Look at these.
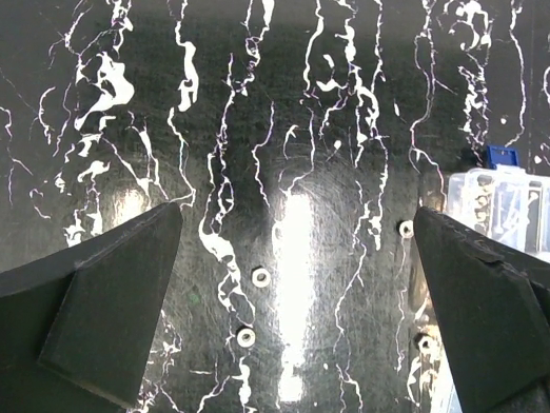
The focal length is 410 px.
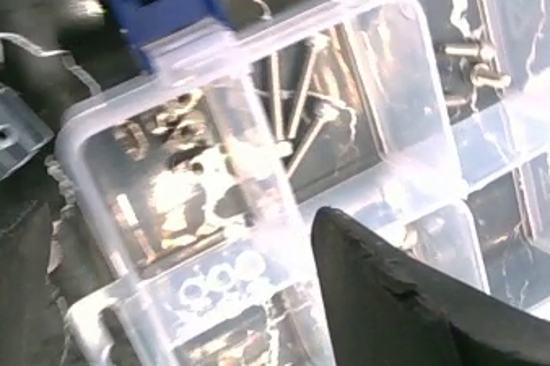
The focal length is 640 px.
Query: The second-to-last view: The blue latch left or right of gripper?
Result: right
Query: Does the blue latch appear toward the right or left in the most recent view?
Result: left
